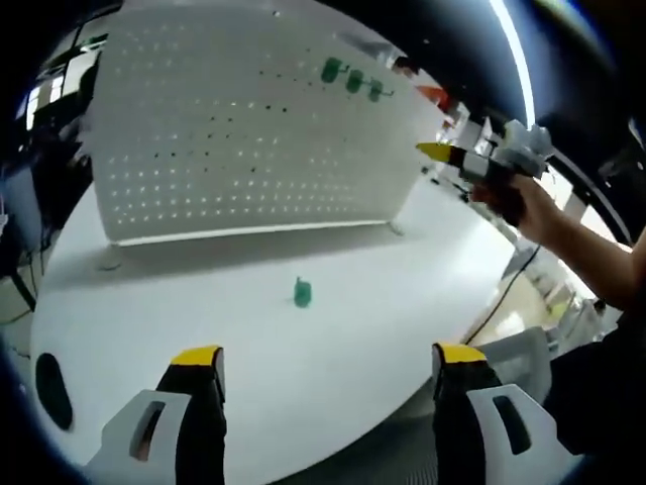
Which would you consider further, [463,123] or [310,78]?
[463,123]

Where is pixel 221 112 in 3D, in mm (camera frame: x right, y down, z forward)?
(-141, -181, 224)

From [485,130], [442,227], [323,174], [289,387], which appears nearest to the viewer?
[289,387]

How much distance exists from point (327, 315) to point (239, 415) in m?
0.19

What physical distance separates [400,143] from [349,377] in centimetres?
46.9

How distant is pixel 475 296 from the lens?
0.48 meters

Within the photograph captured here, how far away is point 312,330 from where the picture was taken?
0.28 meters

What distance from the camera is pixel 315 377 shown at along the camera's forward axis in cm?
22.6

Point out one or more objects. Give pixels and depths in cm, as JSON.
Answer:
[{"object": "pegboard", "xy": [241, 131], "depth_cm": 26.0}]

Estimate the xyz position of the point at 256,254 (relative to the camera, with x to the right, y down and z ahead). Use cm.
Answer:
(-11.9, 1.2, 35.7)

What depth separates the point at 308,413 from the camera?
0.611 feet

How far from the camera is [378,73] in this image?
0.923ft

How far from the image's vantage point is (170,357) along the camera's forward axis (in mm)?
175

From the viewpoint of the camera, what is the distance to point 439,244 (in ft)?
2.17

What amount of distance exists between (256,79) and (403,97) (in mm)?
294

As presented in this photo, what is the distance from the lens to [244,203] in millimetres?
347

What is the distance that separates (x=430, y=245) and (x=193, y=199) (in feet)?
2.11

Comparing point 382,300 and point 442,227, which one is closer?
point 382,300
